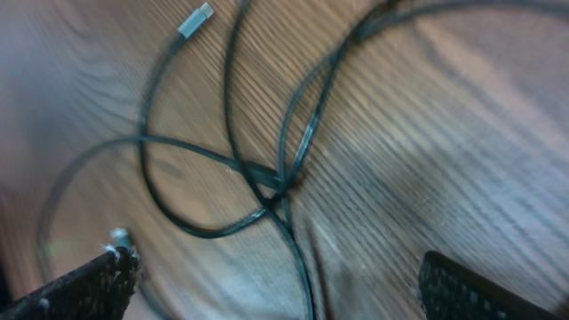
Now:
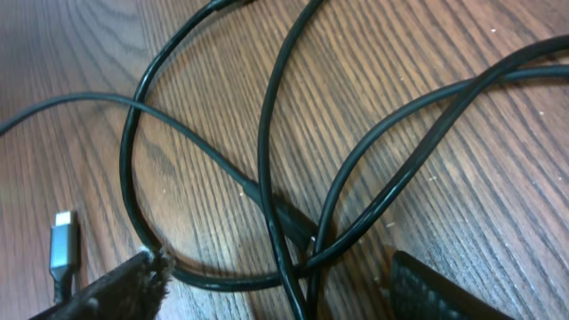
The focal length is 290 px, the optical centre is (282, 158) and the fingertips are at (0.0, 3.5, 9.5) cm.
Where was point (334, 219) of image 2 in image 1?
[288, 159]
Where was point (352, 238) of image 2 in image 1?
[299, 168]
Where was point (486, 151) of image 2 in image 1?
[371, 84]
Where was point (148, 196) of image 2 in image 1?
[172, 197]
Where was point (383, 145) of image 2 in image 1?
[306, 103]
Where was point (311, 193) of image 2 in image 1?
[272, 152]
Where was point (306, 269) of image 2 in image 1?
[276, 197]
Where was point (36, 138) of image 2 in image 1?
[81, 190]
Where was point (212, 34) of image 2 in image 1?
[177, 72]
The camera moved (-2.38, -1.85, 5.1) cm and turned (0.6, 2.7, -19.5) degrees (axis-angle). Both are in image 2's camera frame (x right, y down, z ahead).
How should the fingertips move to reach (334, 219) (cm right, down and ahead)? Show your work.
Match in image 1: (288, 159)
Lens distortion: small
With the camera's turn undone = (288, 159) rotated by (-0.6, -2.7, 19.5) degrees = (273, 162)
Shift in x = 273 - 334 = -61 px
Pixels from centre = 273 - 282 = -9 px
Depth = (focal length * move right - pixels from centre * move ahead) / shift = (290 * (-2.38) - (-9) * 5.1) / (-61) = (-690.2 - (-45.9)) / (-61) = -644.3 / (-61) = 10.6 cm
Right of the camera = (x - centre x) * depth / focal length = (334 - 282) * 10.6 / 290 = 1.9 cm
Down from the camera = (y - centre y) * depth / focal length = (219 - 158) * 10.6 / 290 = 2.2 cm
From the fingertips = (right, down, depth) - fingertips = (1.9, 2.2, 10.6) - (0.0, 3.5, 9.5) = (1.9, -1.3, 1.1) cm
Between the fingers? no
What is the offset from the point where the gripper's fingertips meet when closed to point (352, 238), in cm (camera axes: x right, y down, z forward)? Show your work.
Match in image 1: (299, 168)
Lens distortion: small
With the camera's turn undone = (299, 168) rotated by (-0.6, -2.7, 19.5) degrees = (281, 174)
Shift in x = 281 - 352 = -71 px
Pixels from centre = 281 - 282 = -1 px
Depth = (focal length * move right - pixels from centre * move ahead) / shift = (290 * (-2.38) - (-1) * 5.1) / (-71) = (-690.2 - (-5.1)) / (-71) = -685.1 / (-71) = 9.6 cm
Right of the camera = (x - centre x) * depth / focal length = (352 - 282) * 9.6 / 290 = 2.3 cm
Down from the camera = (y - centre y) * depth / focal length = (238 - 158) * 9.6 / 290 = 2.6 cm
From the fingertips = (right, down, depth) - fingertips = (2.3, 2.6, 9.6) - (0.0, 3.5, 9.5) = (2.3, -0.9, 0.1) cm
Between the fingers? maybe
